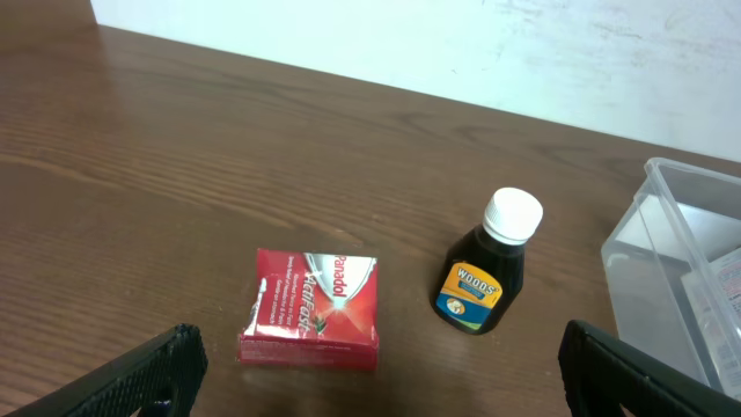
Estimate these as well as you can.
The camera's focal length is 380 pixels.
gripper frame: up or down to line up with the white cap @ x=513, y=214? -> Down.
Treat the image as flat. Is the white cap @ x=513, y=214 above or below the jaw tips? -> Above.
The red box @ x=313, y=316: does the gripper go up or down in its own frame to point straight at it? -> Down.
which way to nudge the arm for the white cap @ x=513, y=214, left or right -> Right.
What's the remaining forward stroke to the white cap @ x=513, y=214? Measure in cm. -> 12.1 centimeters.
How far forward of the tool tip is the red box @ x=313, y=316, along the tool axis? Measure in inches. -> 4.3 inches.
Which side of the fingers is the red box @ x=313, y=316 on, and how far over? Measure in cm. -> Left by 3.7 centimeters.
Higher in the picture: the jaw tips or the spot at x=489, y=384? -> The jaw tips.
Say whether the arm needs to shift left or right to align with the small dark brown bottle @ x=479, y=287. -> Right.
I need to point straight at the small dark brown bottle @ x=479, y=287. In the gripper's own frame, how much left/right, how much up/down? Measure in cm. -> Right by 7.0 centimeters, down by 8.2 centimeters.
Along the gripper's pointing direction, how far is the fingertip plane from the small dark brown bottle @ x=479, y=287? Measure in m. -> 0.128 meters.
